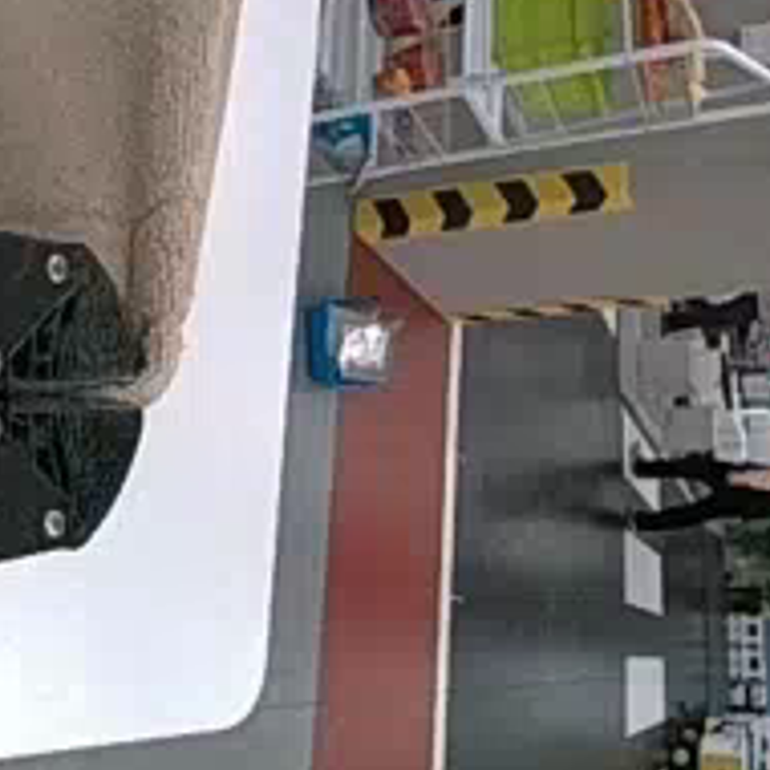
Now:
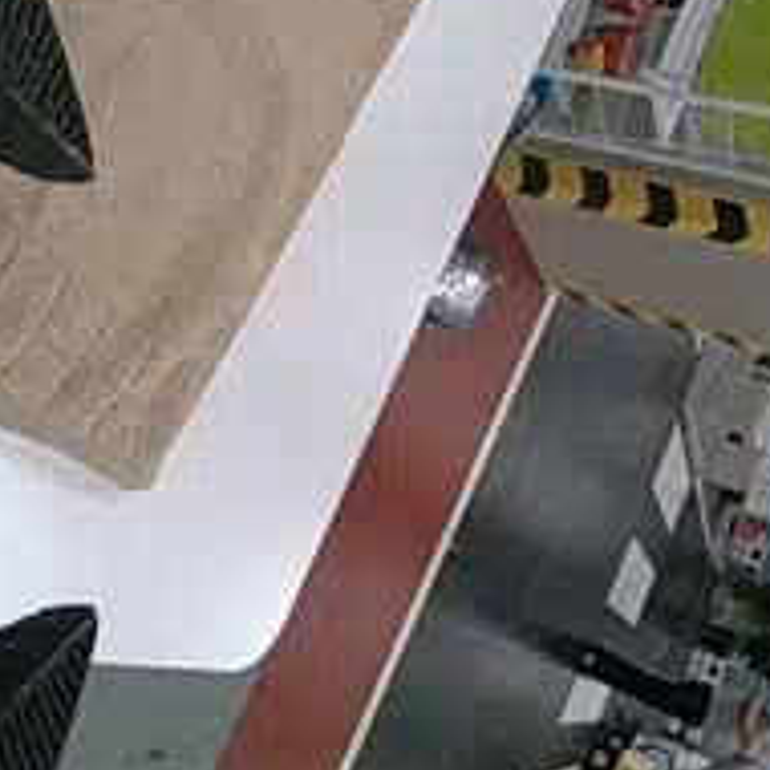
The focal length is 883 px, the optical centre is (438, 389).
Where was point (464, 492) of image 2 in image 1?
[444, 545]
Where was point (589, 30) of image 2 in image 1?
[388, 60]
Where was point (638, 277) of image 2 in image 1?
[526, 276]
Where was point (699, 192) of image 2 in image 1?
[546, 174]
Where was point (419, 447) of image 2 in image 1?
[384, 513]
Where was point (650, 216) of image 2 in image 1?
[512, 213]
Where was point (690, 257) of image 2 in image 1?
[565, 237]
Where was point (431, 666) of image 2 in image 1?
[480, 724]
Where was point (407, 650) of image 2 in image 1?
[450, 717]
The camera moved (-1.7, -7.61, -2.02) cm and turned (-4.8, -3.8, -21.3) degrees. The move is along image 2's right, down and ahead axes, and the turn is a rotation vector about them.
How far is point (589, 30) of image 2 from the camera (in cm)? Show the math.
Same point in image 1: (388, 60)
Lens distortion: small
Without the rotation = (388, 60) rotated by (4.8, 3.8, 21.3) degrees = (586, -11)
Disparity in y = -11 - 30 = -41 px
Pixels from centre = -11 - 389 = -400 px
Depth = (focal length * move down - pixels from centre * move ahead) / disparity = (883 * (-7.61) - (-400) * (-2.02)) / (-41) = (-6719.63 - 808) / (-41) = -7527.63 / (-41) = 183.6 cm
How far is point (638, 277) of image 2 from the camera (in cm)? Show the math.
Same point in image 1: (526, 276)
Lens distortion: small
Without the rotation = (526, 276) rotated by (4.8, 3.8, 21.3) degrees = (636, 252)
Disparity in y = 252 - 277 = -25 px
Pixels from centre = 252 - 389 = -137 px
Depth = (focal length * move down - pixels from centre * move ahead) / disparity = (883 * (-7.61) - (-137) * (-2.02)) / (-25) = (-6719.63 - 276.74) / (-25) = -6996.37 / (-25) = 279.9 cm
